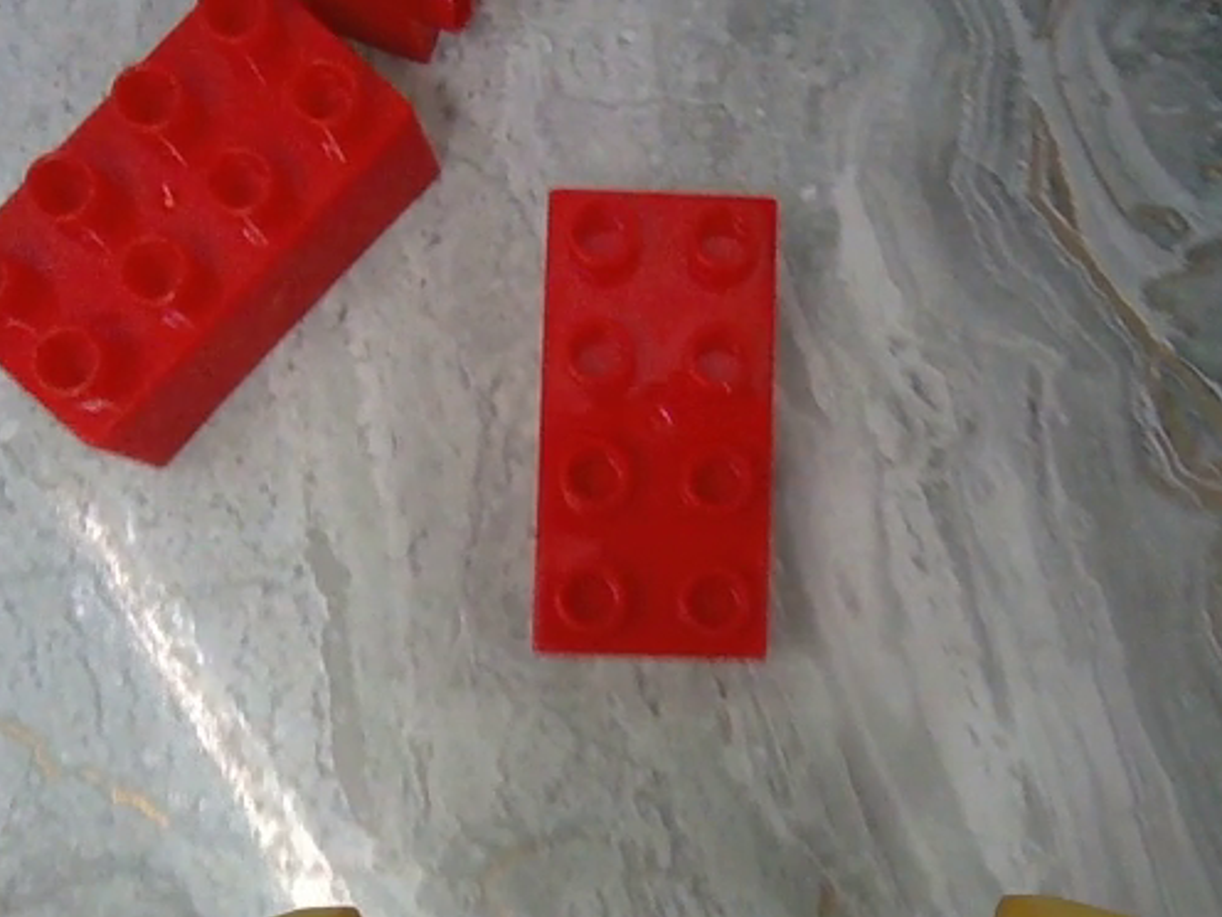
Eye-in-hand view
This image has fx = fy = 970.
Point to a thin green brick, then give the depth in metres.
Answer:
This image doesn't seem to have a thin green brick in it.
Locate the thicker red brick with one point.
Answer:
(178, 220)
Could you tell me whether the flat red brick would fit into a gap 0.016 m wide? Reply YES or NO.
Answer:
NO.
